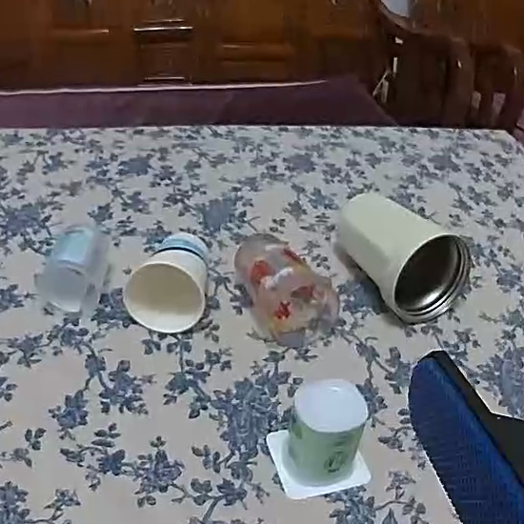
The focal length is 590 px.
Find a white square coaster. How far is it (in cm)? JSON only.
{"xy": [319, 475], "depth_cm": 35.9}
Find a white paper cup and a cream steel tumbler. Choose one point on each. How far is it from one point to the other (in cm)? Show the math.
White paper cup: pixel (165, 292), depth: about 50.2 cm
Cream steel tumbler: pixel (403, 254), depth: about 48.6 cm
Gap across the image: about 21.0 cm
Depth gap = 50.2 - 48.6 = 1.6 cm
Distance = sqrt(gap across the image^2 + depth gap^2) = sqrt(21.0^2 + 1.6^2) = 21.1 cm
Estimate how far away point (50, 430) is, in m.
0.408
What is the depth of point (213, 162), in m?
0.834
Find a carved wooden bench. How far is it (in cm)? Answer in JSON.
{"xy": [136, 2], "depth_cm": 151.5}
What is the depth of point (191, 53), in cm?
154.6
